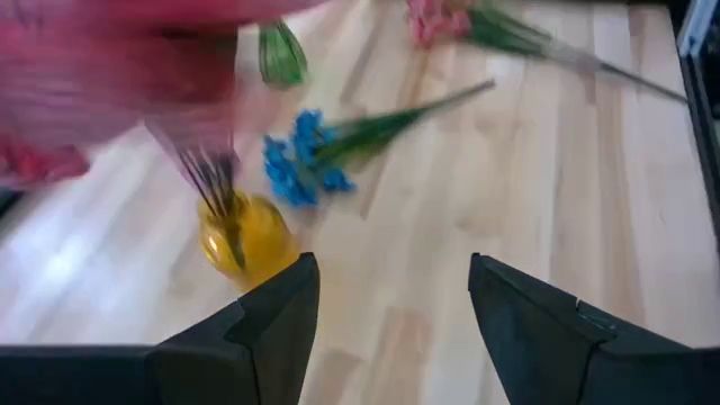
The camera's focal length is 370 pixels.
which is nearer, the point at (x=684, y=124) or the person I can't answer that: there isn't a person in the photo.
How far does the point at (x=552, y=97) lie from the point of view of this shot? Use centimeters. Roughly is fine. roughly 44cm
Find the distance between the point at (x=140, y=189) and the camera. Use centimeters. Roughly is fine. roughly 42cm
Can you see the yellow vase? yes
